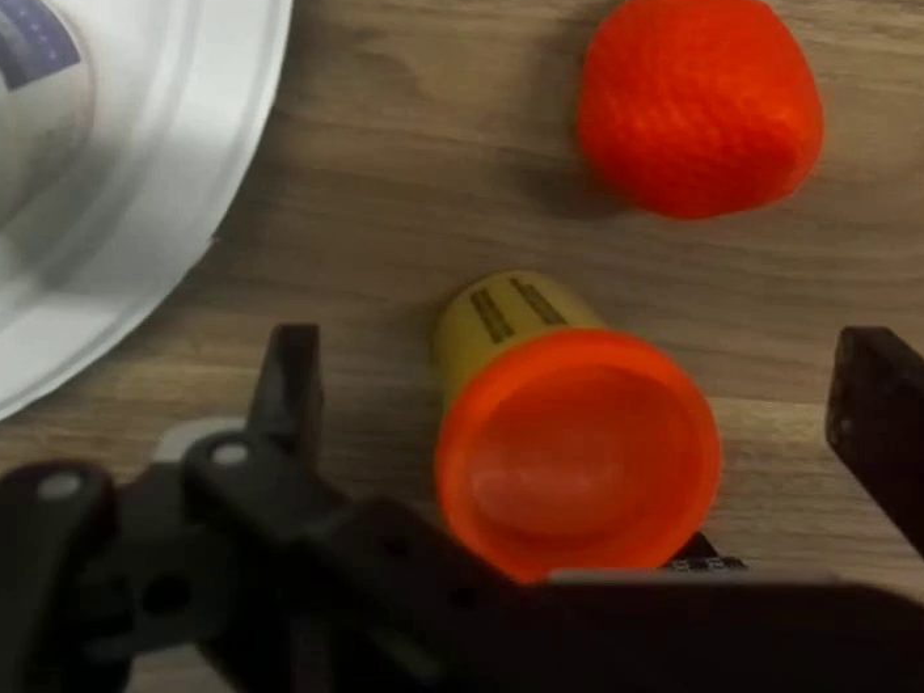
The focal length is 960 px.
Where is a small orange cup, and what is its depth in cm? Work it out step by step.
Position in the image: (578, 448)
Opposite edges: (441, 427), (714, 424)
Size in the image = sqrt((714 - 441)^2 + (427 - 424)^2) = 273 px
Physical size: about 4.9 cm
Depth = focal length * physical size / size in the image = 960 * 4.9 / 273 = 17.2 cm
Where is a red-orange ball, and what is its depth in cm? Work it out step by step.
Position in the image: (700, 125)
Opposite edges: (579, 100), (818, 100)
Size in the image = 818 - 579 = 239 px
Physical size: about 4.1 cm
Depth = focal length * physical size / size in the image = 960 * 4.1 / 239 = 16.5 cm
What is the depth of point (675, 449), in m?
0.174
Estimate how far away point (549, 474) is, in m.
0.173
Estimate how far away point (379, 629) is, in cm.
8.3
